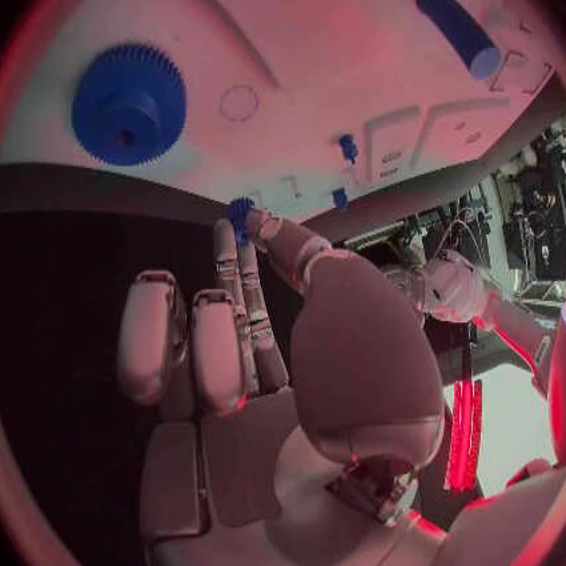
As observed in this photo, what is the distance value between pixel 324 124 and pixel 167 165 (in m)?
0.126

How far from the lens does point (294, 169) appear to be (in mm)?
178

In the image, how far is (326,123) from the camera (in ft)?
0.406

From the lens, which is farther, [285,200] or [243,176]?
[285,200]

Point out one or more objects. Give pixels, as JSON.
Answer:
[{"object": "big gear", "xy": [128, 103]}]

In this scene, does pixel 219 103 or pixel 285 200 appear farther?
pixel 285 200

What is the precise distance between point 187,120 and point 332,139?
122 millimetres

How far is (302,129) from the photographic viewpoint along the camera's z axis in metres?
0.126

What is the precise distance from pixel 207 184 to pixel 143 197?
63mm

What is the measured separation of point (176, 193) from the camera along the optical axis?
0.152m

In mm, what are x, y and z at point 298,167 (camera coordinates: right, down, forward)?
(16, -98, 175)

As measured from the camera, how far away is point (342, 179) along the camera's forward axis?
0.728ft

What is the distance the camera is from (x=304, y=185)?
21.5cm

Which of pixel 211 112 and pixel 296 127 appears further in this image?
pixel 296 127

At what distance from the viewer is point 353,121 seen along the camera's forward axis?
0.125 metres

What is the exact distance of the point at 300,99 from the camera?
9.7cm

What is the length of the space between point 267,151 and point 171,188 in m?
0.093

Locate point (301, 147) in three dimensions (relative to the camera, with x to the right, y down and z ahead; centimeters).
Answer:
(1.6, -9.9, 14.7)
